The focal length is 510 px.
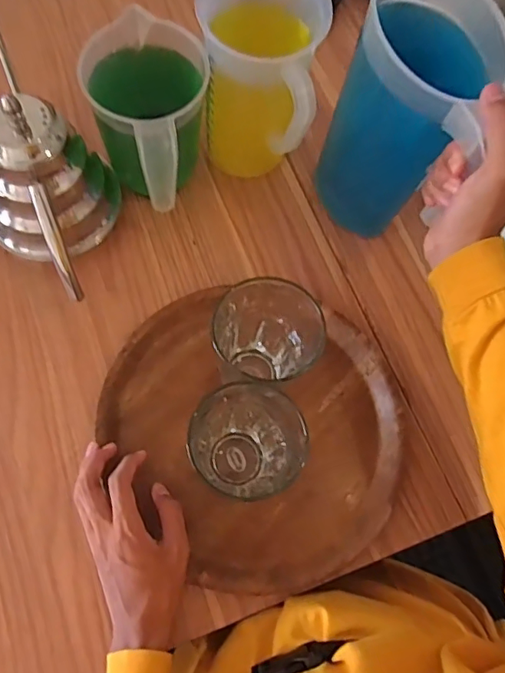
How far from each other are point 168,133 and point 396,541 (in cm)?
42.7

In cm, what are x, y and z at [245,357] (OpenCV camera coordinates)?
(-0.8, 2.3, 53.1)

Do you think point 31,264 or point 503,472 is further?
point 31,264

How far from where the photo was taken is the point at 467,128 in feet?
1.32

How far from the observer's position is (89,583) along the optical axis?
441mm

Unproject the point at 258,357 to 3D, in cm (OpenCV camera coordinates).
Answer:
(0.5, 2.2, 52.8)

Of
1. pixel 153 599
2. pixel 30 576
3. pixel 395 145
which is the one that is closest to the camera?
pixel 153 599

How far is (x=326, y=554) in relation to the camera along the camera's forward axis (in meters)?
0.46

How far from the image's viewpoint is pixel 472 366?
1.367 ft

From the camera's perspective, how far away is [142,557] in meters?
0.39

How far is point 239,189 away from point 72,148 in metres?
0.19

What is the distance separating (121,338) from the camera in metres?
0.53

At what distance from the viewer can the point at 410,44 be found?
46.5cm

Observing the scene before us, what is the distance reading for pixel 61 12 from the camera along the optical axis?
667mm

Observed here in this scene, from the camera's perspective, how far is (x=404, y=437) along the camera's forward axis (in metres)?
0.51

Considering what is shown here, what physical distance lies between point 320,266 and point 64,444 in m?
0.33

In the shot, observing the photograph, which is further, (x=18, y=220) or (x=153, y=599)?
(x=18, y=220)

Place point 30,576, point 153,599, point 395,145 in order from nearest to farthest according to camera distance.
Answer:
1. point 153,599
2. point 30,576
3. point 395,145

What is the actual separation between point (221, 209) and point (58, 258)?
0.21 meters

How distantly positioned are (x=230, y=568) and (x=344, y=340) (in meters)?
0.25

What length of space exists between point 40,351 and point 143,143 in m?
0.23

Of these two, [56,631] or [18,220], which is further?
[18,220]

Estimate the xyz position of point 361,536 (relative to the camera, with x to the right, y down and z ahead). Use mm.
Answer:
(101, 185, 469)
